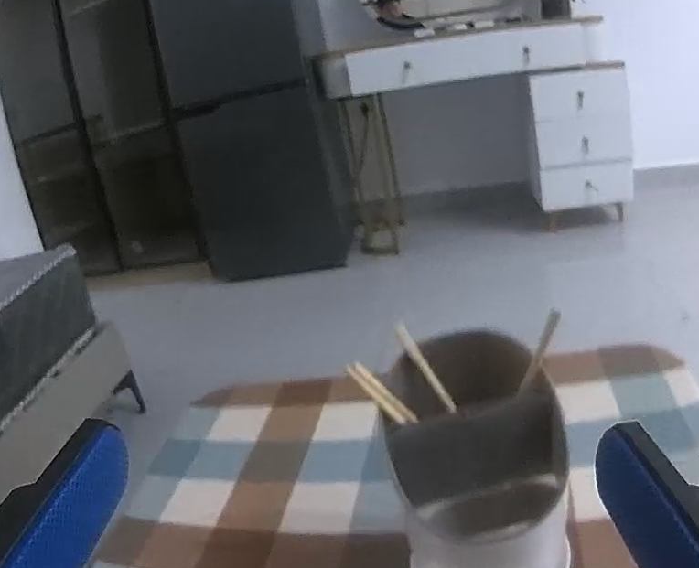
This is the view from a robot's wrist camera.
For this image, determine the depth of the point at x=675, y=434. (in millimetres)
450
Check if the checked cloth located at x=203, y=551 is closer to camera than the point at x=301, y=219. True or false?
True.
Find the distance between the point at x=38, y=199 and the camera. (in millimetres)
2107
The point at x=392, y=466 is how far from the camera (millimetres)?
326
